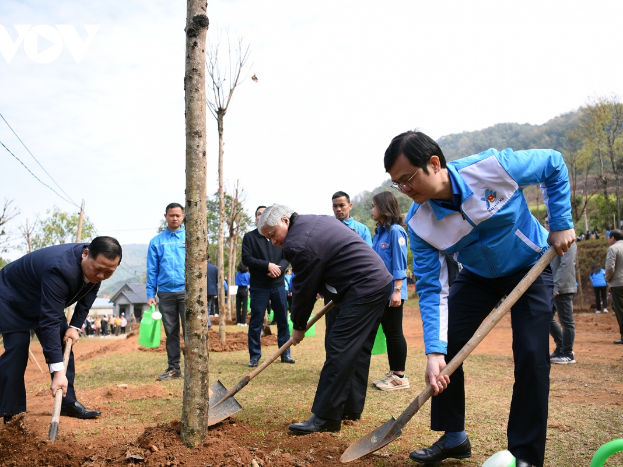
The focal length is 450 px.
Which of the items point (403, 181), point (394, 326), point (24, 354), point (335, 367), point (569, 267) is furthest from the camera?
point (569, 267)

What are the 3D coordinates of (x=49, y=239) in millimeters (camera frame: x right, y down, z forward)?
(-18050, 405, 30882)

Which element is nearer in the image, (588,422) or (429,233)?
(429,233)

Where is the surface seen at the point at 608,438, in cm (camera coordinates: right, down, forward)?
(194, 134, 293)

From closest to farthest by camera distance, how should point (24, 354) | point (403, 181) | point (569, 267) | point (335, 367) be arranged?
point (403, 181) < point (335, 367) < point (24, 354) < point (569, 267)

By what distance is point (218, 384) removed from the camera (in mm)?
3938

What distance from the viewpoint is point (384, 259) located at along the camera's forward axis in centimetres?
490

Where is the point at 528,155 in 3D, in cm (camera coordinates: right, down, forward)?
(118, -42, 245)

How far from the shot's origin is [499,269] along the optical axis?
2.52 m

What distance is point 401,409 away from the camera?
3.93 metres

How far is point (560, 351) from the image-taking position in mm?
6317

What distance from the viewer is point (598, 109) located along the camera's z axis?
23349 mm

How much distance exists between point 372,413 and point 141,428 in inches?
73.8

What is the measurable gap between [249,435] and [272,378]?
7.20 ft

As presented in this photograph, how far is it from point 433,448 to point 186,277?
1.80m

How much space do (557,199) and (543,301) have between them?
0.56 meters

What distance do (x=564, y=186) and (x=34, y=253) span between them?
13.0 feet

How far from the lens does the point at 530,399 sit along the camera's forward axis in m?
2.34

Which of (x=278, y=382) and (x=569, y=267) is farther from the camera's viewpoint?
(x=569, y=267)

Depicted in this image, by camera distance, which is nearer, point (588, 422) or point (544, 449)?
point (544, 449)

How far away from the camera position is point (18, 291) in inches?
147

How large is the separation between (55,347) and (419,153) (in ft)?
10.00

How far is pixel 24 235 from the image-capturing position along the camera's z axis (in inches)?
583
